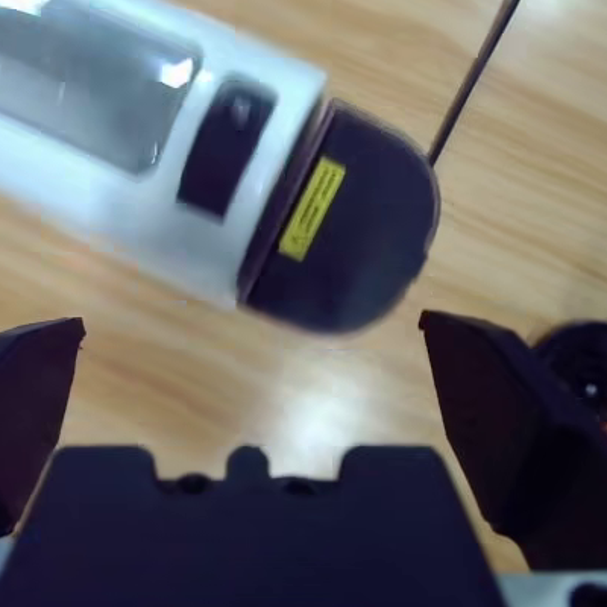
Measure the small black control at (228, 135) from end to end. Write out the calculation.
Physical size ~ 4.5 cm
Opposite edges: (197, 206), (251, 84)
Size in pixels = sqrt((251 - 197)**2 + (206 - 84)**2) = 133 px
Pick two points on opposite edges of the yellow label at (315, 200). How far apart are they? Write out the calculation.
Physical size ~ 4.7 cm
Opposite edges: (288, 257), (334, 162)
Size in pixels = sqrt((334 - 288)**2 + (257 - 162)**2) = 106 px
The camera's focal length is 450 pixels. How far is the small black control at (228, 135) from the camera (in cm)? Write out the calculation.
Depth = focal length * physical size / size in pixels = 450 * 4.5 / 133 = 15.2 cm
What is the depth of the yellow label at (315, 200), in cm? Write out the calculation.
Depth = focal length * physical size / size in pixels = 450 * 4.7 / 106 = 20.0 cm
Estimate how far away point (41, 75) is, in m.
0.16
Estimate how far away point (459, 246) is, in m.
0.37
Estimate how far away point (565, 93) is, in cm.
35.5
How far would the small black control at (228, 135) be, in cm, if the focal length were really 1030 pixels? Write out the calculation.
Depth = focal length * physical size / size in pixels = 1030 * 4.5 / 133 = 34.8 cm
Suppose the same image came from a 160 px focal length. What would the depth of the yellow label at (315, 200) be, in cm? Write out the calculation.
Depth = focal length * physical size / size in pixels = 160 * 4.7 / 106 = 7.1 cm
